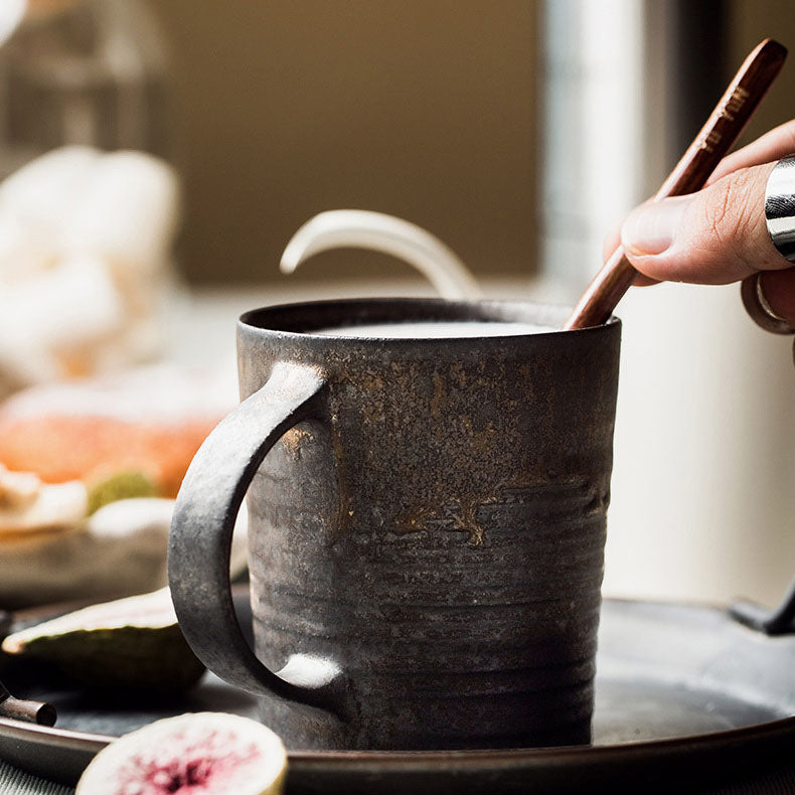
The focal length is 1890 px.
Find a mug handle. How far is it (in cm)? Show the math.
Pixel: (216, 528)
Opposite edges: (237, 685), (280, 362)
Apparent size = sqrt((280 - 237)^2 + (685 - 362)^2) = 326 px
Actual size ≈ 6.6 cm
Distance from the camera = focal length * actual size / apparent size = 1890 * 6.6 / 326 = 38.3 cm
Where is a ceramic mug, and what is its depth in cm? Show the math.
Pixel: (408, 525)
Opposite edges: (356, 746), (456, 302)
Apparent size = sqrt((456 - 356)^2 + (746 - 302)^2) = 455 px
Actual size ≈ 9.8 cm
Distance from the camera = focal length * actual size / apparent size = 1890 * 9.8 / 455 = 40.7 cm
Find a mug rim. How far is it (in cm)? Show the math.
Pixel: (410, 311)
Opposite edges: (241, 317), (615, 317)
Apparent size = 615 - 241 = 374 px
Actual size ≈ 9.3 cm
Distance from the camera = focal length * actual size / apparent size = 1890 * 9.3 / 374 = 47.0 cm
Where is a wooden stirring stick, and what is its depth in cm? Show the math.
Pixel: (688, 173)
Opposite edges: (574, 328), (781, 44)
Apparent size = sqrt((781 - 574)^2 + (328 - 44)^2) = 351 px
Actual size ≈ 8.0 cm
Distance from the camera = focal length * actual size / apparent size = 1890 * 8.0 / 351 = 43.1 cm
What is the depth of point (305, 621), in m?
0.413
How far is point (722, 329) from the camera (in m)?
0.589
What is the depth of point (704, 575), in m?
0.598
